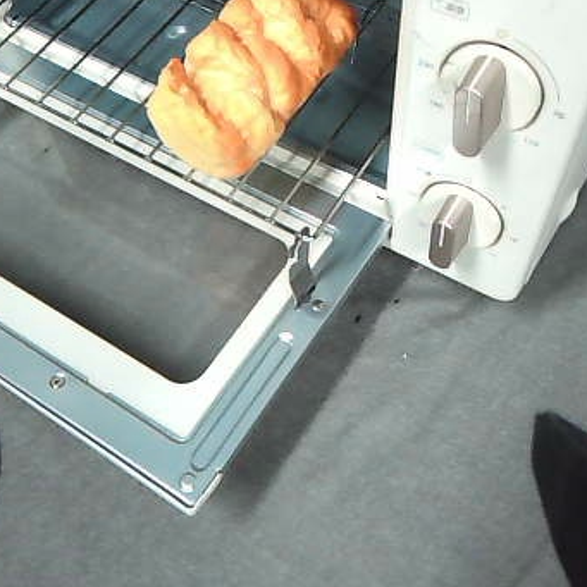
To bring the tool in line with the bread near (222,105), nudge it left.
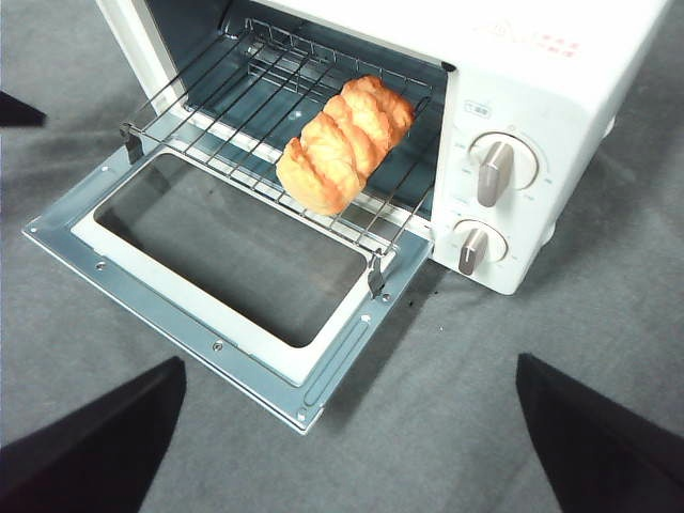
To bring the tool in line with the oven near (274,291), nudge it left.
